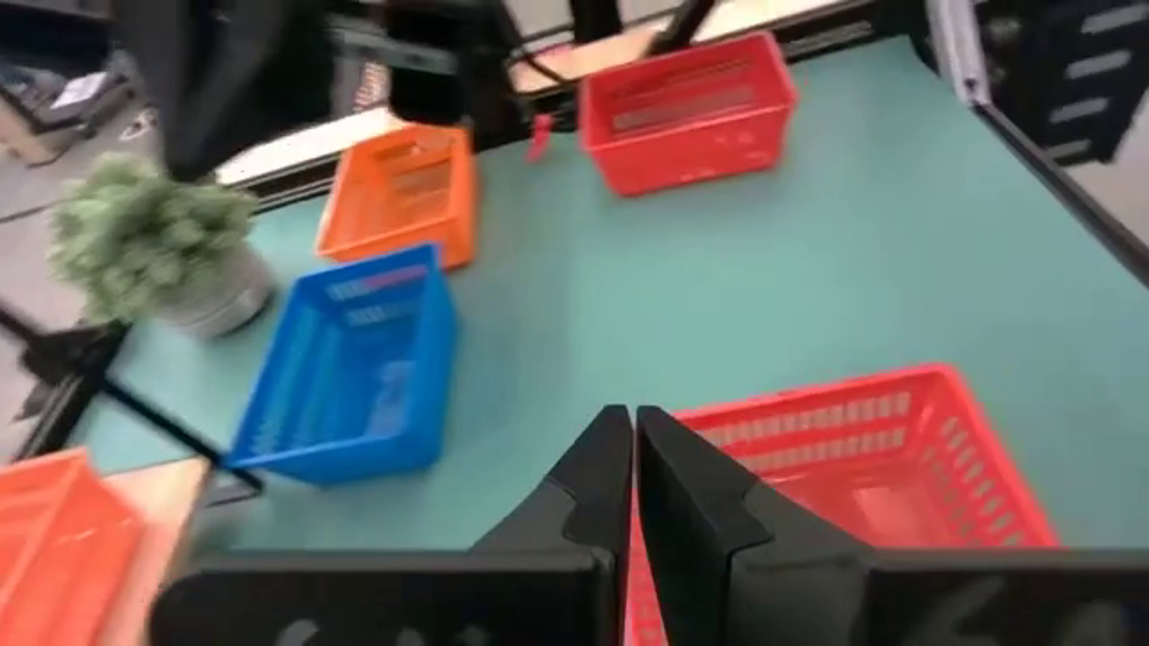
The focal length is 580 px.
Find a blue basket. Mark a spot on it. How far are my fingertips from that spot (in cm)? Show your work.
Where the fingertips would meet: at (633, 430), depth ≈ 11.0 cm
Blue basket: at (342, 424), depth ≈ 39.0 cm
Ahead = object depth − fingertip depth = 39.0 − 11.0 = 28.0 cm
Right of the fingertips ≈ -17.0 cm
Down from the fingertips ≈ 4.5 cm
Straight-line distance = √(ahead² + right² + down²) = √(28.0² + (-17.0)² + 4.5²) = 33.1 cm
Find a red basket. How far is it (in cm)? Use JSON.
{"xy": [668, 104], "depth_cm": 49.3}
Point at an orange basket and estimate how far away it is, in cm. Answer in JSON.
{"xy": [69, 526], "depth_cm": 27.6}
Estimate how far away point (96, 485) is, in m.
0.295
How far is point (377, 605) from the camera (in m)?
0.035
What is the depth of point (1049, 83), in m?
0.514
